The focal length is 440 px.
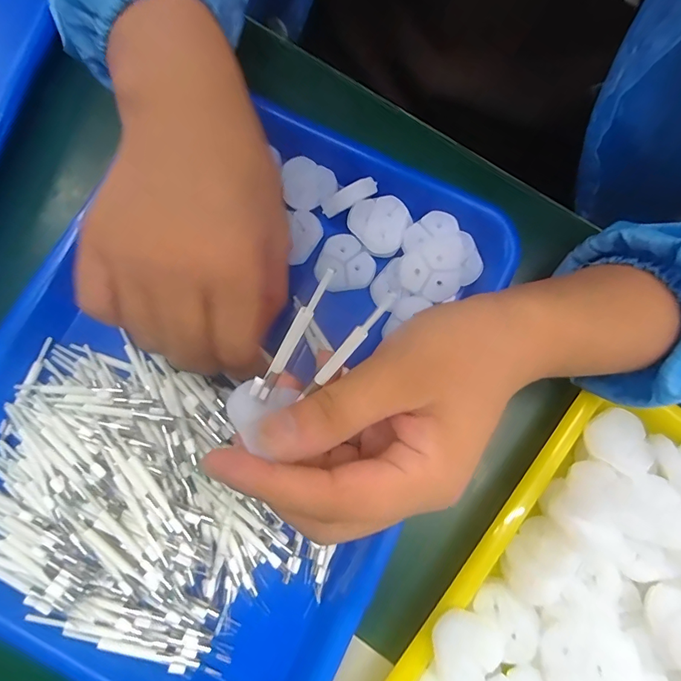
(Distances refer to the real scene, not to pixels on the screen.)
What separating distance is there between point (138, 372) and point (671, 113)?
323 millimetres

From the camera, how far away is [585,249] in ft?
0.798

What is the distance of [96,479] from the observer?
221mm

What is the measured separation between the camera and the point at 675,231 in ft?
0.732

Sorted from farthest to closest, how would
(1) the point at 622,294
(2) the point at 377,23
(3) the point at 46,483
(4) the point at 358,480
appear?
1. (2) the point at 377,23
2. (3) the point at 46,483
3. (1) the point at 622,294
4. (4) the point at 358,480

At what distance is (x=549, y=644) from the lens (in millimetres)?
220

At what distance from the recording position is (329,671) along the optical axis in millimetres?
221

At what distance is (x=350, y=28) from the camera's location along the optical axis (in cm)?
31.1

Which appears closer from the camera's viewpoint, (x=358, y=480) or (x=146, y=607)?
(x=358, y=480)

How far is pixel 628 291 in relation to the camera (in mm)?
208

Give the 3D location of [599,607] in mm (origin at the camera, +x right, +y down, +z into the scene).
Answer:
(134, 138, 225)

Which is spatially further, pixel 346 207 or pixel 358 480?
pixel 346 207

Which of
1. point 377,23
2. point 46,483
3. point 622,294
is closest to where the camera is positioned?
point 622,294

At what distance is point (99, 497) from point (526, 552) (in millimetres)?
227

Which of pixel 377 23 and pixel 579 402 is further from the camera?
pixel 377 23

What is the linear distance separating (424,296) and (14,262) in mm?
286

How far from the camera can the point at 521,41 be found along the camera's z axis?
0.940ft

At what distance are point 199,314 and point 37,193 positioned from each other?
20.9 cm

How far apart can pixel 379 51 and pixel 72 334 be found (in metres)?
0.287

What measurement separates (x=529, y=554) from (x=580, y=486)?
0.045m

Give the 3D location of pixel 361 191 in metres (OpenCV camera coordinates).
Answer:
(0.013, -0.093, 0.274)

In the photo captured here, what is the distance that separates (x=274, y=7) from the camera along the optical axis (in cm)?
33.0

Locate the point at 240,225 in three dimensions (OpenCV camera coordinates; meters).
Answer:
(-0.044, -0.051, 0.193)
